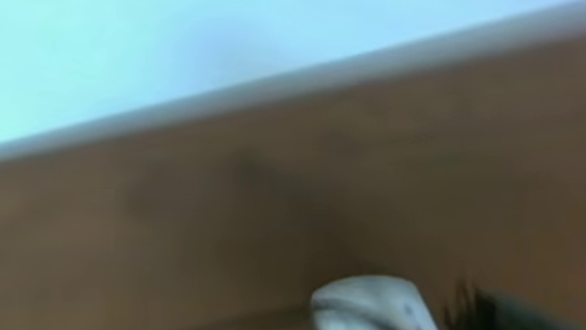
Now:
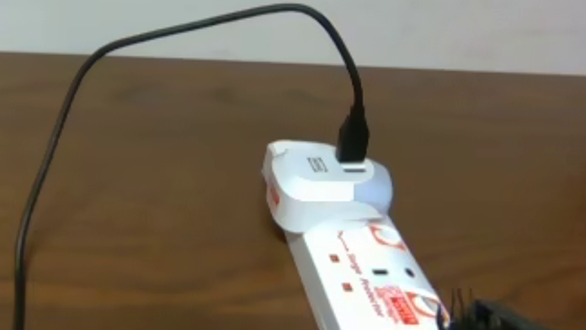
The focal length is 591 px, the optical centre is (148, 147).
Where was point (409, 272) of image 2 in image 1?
out of view
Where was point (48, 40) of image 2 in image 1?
[38, 130]
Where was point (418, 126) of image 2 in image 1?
[484, 177]
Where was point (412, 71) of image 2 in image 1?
[466, 61]
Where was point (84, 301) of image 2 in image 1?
out of view
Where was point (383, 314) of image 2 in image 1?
out of view
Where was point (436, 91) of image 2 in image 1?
[499, 98]
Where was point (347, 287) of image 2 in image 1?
out of view
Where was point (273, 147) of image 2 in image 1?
out of view
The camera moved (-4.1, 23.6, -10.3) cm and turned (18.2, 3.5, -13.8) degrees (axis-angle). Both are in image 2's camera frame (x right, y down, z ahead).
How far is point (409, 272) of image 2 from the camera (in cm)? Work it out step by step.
In image 1: out of view, so can't triangulate
Estimated depth: about 32.1 cm
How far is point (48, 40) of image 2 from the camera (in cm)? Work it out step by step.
In image 1: (38, 130)
Lens distortion: small
Corrected for the turn = (38, 130) rotated by (-18.2, -3.5, 13.8) degrees = (-20, 290)
Shift in y = 290 - 40 = 250 px
Pixels from centre = 290 - 147 = 143 px
Depth = (focal length * move down - pixels from centre * move ahead) / shift = (591 * 23.6 - 143 * (-10.3)) / 250 = (13947.6 - (-1472.9)) / 250 = 15420.5 / 250 = 61.7 cm
